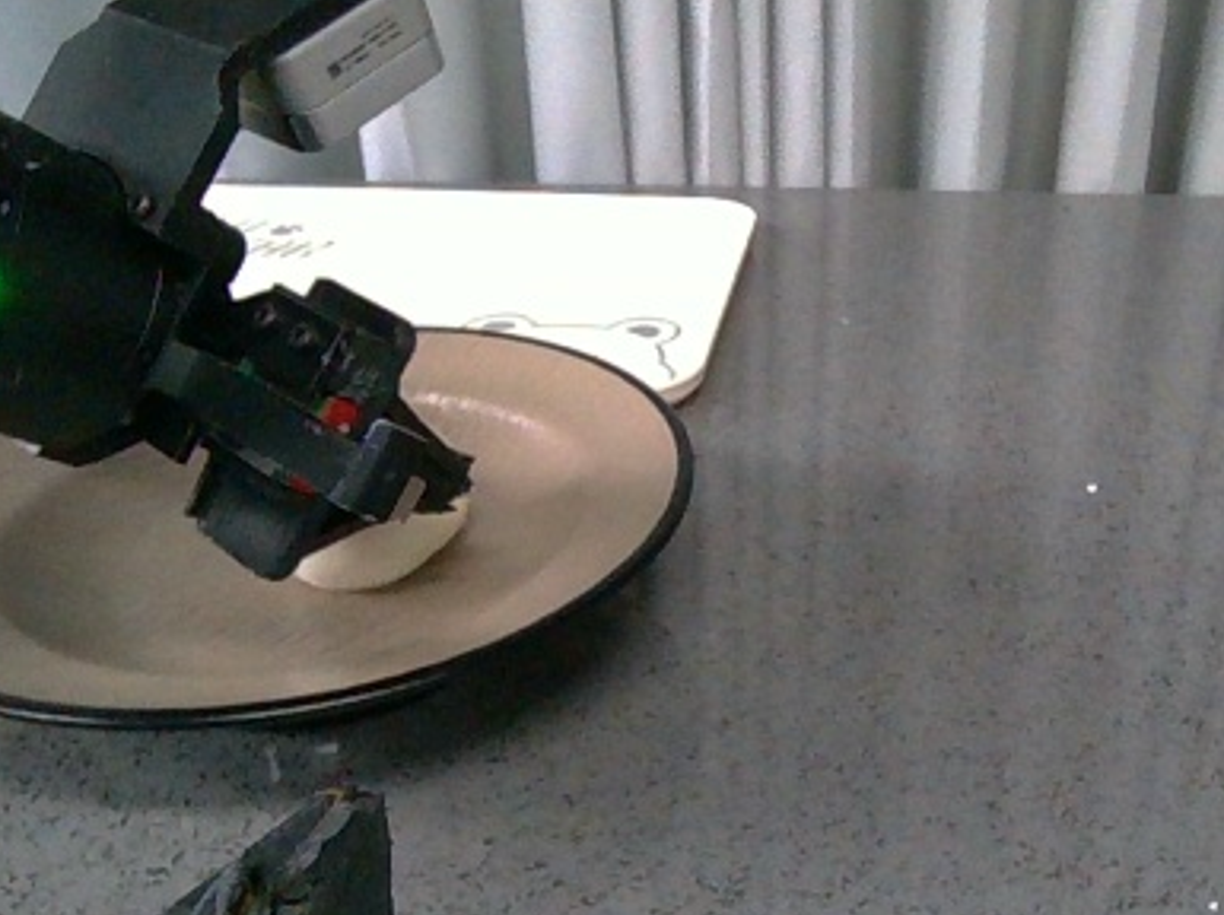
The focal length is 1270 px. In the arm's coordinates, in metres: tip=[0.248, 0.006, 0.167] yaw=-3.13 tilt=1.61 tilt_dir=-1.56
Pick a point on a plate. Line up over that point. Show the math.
Plate: pixel (61, 595)
Going straight down, the gripper lands: below the picture
Error right in the picture ~ -0.205 m
Error up in the picture ~ 0.216 m
Picture right, in the arm's axes = (cos(yaw), sin(yaw)) = (cos(-3.13), sin(-3.13)) = (-1.000, -0.012)
Picture up, in the arm's axes = (-sin(yaw), cos(yaw)) = (0.012, -1.000)
Move = error right * picture right + error up * picture up = -0.205 * (-1.000, -0.012) + 0.216 * (0.012, -1.000) = (0.208, -0.214) m
New position = tip + move = (0.248, 0.006) + (0.208, -0.214) = (0.456, -0.208) m
Length of the move = sqrt(0.208**2 + (-0.214)**2) = 0.298 m
Lined up before moving (within 0.02 m)? 0.298 >= 0.02, so no
